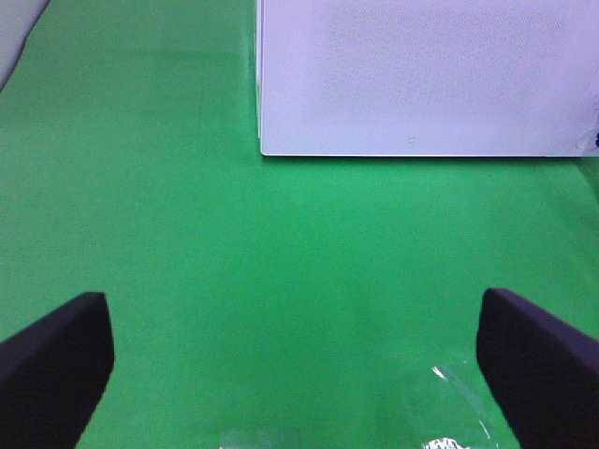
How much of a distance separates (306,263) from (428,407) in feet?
0.538

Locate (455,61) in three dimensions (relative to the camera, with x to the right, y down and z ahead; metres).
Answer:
(0.155, -0.141, 0.459)

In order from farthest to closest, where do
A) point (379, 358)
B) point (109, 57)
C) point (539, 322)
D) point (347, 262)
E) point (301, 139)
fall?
point (109, 57), point (301, 139), point (347, 262), point (379, 358), point (539, 322)

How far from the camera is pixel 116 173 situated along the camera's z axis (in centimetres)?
52.2

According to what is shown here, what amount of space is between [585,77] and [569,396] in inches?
19.69

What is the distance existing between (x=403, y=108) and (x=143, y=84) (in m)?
0.358

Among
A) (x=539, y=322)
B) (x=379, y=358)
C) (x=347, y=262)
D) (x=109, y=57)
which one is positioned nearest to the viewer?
(x=539, y=322)

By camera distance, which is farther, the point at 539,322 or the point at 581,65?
the point at 581,65

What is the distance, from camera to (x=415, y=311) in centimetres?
42.6

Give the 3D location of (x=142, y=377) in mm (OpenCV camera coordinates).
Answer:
(-124, 139, 374)

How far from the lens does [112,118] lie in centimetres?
58.6

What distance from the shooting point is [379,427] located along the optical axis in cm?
35.9

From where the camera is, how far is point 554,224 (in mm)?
505

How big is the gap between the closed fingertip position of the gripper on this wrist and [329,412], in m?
0.277

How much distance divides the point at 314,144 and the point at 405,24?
0.519ft

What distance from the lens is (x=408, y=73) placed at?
46.5 centimetres

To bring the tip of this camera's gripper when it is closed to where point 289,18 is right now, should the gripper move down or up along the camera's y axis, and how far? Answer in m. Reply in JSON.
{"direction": "up", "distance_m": 0.195}

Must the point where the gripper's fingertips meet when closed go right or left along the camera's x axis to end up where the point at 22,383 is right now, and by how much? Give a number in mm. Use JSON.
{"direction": "left", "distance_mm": 49}

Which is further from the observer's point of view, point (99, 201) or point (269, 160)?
point (269, 160)

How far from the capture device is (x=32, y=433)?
0.086 meters

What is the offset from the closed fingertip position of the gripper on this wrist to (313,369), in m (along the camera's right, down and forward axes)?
(0.013, 0.106, 0.264)

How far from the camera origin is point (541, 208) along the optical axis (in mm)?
521

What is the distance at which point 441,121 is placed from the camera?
0.513 meters

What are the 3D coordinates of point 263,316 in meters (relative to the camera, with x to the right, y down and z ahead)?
(-0.031, 0.101, 0.415)

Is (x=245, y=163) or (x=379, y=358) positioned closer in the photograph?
(x=379, y=358)

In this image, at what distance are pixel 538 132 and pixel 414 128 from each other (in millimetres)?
147

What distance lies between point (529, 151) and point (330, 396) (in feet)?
1.240
